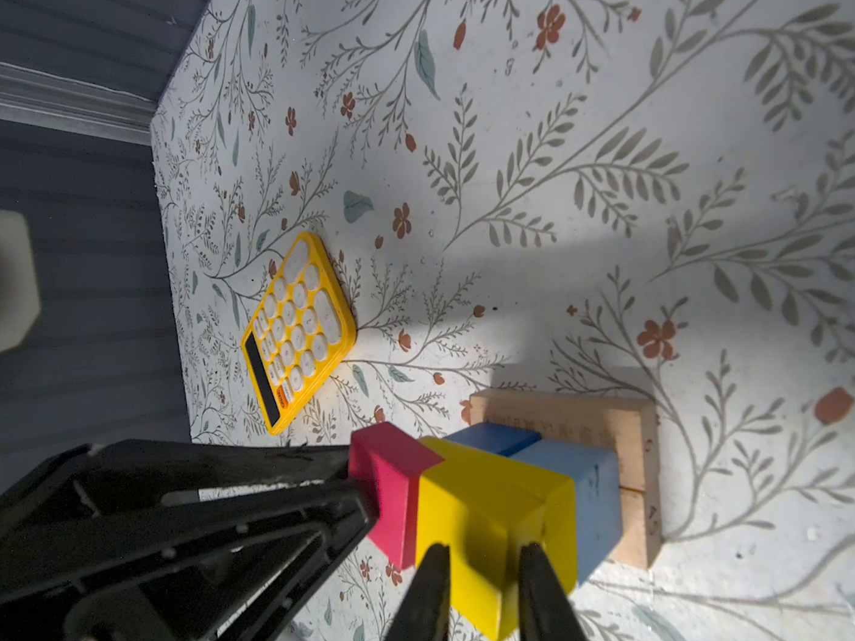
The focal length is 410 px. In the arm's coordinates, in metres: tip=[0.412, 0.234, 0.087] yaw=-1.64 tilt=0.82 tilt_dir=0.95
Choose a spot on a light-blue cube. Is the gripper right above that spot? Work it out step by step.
Light-blue cube: at (592, 500)
Going straight down, the gripper lands at: (482, 564)
Gap right in the image: about 0.007 m
Gap up in the image: about 0.001 m
Image right, in the arm's axes = (cos(yaw), sin(yaw)) = (cos(-1.64), sin(-1.64)) = (-0.069, -0.998)
Image up, in the arm's axes = (-sin(yaw), cos(yaw)) = (0.998, -0.069)
Move = gap right * image right + gap up * image up = 0.007 * (-0.069, -0.998) + 0.001 * (0.998, -0.069) = (0.001, -0.007) m
Goal = tip + move = (0.412, 0.234) + (0.001, -0.007) = (0.413, 0.227) m
Distance to move = sqrt(0.001^2 + (-0.007)^2) = 0.007 m
Lined up (within 0.02 m)? 0.007 < 0.02, so yes
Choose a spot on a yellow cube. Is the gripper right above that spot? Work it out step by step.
Yellow cube: at (477, 506)
Going straight down, the gripper lands at: (482, 564)
Gap right in the image: about -0.003 m
Gap up in the image: about 0.011 m
Image right, in the arm's axes = (cos(yaw), sin(yaw)) = (cos(-1.64), sin(-1.64)) = (-0.069, -0.998)
Image up, in the arm's axes = (-sin(yaw), cos(yaw)) = (0.998, -0.069)
Move = gap right * image right + gap up * image up = -0.003 * (-0.069, -0.998) + 0.011 * (0.998, -0.069) = (0.011, 0.002) m
Goal = tip + move = (0.412, 0.234) + (0.011, 0.002) = (0.423, 0.236) m
Distance to move = sqrt(0.011^2 + 0.002^2) = 0.011 m
Lined up (within 0.02 m)? 0.011 < 0.02, so yes
